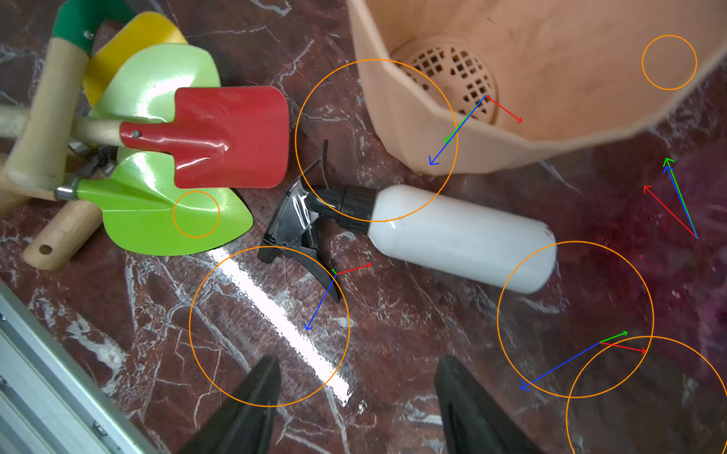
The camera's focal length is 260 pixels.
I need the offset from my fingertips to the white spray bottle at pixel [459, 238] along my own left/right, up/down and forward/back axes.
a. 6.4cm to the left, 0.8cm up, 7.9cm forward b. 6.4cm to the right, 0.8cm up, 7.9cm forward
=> b. 6.4cm to the right, 0.8cm up, 7.9cm forward
